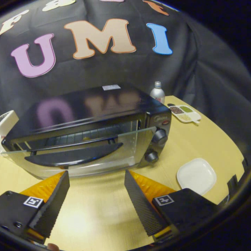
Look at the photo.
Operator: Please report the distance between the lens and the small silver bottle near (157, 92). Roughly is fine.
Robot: 44 centimetres from the camera.
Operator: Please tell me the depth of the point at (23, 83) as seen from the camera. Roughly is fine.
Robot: It's about 44 centimetres away.
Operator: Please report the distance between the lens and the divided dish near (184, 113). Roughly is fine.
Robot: The divided dish near (184, 113) sits about 55 centimetres away.
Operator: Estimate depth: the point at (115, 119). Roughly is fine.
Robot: I'd estimate 18 centimetres.
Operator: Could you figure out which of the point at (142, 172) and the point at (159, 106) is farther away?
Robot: That's the point at (142, 172).
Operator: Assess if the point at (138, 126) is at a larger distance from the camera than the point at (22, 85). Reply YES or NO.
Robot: NO.
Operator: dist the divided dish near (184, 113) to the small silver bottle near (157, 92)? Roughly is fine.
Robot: About 23 centimetres.
